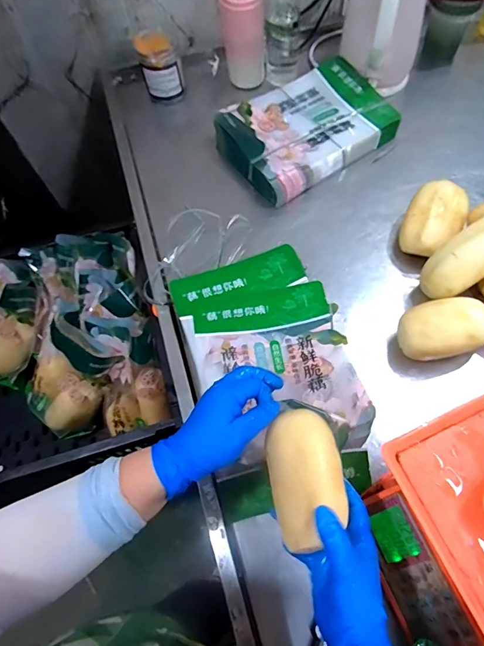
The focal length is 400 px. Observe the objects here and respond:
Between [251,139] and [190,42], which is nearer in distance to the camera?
[251,139]

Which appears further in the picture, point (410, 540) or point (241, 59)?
point (241, 59)

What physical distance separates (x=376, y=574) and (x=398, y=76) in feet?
3.08

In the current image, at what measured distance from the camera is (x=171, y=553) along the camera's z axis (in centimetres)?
123.2

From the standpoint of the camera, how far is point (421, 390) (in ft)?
1.87

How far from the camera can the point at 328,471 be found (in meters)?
0.36

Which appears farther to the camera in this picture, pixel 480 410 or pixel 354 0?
pixel 354 0

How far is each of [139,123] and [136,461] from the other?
2.521 ft

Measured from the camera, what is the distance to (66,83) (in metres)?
1.02

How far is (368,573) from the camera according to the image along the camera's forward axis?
0.31 m

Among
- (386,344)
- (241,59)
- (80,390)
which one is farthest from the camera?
(241,59)

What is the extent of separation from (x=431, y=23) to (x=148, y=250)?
2.577 feet

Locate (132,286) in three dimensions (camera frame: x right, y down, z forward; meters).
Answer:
(-0.178, -0.054, 0.703)

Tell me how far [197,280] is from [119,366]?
200 millimetres

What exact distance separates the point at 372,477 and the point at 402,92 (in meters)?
0.83

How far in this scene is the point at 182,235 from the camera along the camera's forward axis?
2.381ft

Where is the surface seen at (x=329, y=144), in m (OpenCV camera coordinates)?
(0.168, -0.325, 0.777)

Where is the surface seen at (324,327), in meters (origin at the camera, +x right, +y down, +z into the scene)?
(0.123, 0.011, 0.583)

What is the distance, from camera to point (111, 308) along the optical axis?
2.260 feet

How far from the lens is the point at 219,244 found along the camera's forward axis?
722 millimetres

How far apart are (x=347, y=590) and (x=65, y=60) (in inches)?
44.38

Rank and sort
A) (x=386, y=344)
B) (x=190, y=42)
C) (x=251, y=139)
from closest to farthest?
(x=386, y=344)
(x=251, y=139)
(x=190, y=42)

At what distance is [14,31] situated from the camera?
3.012ft
